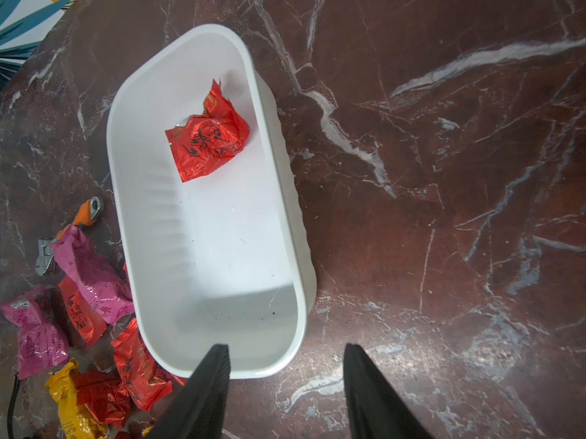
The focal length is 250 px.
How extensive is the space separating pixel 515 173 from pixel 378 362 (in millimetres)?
161

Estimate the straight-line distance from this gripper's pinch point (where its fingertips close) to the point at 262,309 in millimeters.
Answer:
153

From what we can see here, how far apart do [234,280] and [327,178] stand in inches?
5.24

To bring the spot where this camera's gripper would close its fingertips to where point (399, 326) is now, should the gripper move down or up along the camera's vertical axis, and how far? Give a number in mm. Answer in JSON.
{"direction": "down", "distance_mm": 29}

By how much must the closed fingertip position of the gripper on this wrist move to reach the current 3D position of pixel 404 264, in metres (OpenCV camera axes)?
(0.089, -0.017, 0.099)

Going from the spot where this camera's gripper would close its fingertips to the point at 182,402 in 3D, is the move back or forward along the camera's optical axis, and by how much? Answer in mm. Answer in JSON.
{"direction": "back", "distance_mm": 31}

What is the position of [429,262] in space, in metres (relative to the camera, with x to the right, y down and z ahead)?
(0.101, 0.030, 0.189)

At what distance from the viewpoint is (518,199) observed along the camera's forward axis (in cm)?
16.8

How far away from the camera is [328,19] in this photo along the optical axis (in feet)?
0.69

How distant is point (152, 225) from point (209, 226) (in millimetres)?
54

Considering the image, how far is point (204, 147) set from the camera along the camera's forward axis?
0.23 meters

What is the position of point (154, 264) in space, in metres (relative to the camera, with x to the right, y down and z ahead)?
(-0.134, 0.040, 0.233)

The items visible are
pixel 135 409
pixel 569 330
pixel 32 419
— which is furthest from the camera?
pixel 32 419

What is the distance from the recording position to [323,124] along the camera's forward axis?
215 mm

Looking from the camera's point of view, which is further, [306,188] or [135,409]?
[135,409]

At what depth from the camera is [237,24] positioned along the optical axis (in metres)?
0.24

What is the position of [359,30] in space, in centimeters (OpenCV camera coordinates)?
(5.4, -14.4, 20.2)

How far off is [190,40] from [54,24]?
1.381ft

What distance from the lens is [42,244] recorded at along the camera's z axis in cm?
38.1

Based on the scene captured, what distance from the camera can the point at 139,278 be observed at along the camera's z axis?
220 mm

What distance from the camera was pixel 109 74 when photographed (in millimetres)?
323

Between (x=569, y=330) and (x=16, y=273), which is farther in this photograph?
(x=16, y=273)

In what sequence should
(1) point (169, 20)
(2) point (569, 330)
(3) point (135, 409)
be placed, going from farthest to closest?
(3) point (135, 409) → (1) point (169, 20) → (2) point (569, 330)

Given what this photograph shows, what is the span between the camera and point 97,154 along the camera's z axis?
13.30 inches

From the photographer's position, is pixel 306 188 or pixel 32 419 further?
pixel 32 419

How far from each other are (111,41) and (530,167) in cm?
47.0
